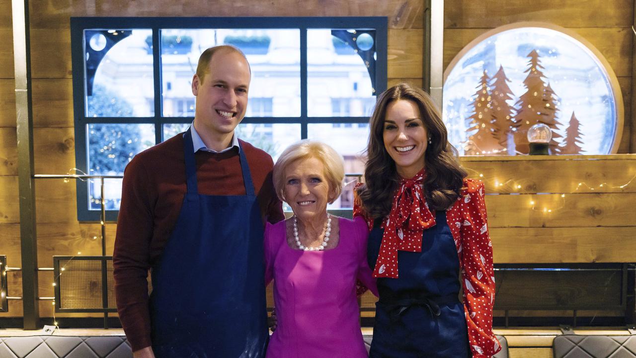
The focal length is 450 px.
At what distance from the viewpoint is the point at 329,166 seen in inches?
61.8

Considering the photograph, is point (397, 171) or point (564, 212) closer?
point (397, 171)

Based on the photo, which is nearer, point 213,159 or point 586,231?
point 213,159

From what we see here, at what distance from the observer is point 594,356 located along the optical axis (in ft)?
8.69

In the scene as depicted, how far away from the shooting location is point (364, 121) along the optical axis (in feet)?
11.2

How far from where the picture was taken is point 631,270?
3.17 meters

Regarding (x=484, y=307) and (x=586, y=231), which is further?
(x=586, y=231)

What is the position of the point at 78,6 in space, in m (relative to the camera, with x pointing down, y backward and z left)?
(-1.26, -3.26, 1.74)

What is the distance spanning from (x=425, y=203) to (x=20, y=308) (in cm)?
324

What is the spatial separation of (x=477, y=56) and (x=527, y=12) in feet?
1.61

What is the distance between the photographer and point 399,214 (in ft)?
5.21

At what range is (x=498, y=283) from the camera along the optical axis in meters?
3.18

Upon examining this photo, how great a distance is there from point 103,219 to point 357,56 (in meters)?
2.14

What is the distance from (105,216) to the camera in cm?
320

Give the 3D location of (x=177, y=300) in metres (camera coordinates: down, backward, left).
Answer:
(0.40, -1.49, 0.47)

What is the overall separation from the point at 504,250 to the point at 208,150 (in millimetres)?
2202

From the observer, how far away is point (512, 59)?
3.37 m

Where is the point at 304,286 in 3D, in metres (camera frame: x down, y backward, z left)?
(0.36, -1.50, 0.05)

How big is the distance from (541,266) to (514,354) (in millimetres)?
713

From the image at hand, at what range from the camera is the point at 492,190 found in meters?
2.93

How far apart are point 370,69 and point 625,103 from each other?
194 cm
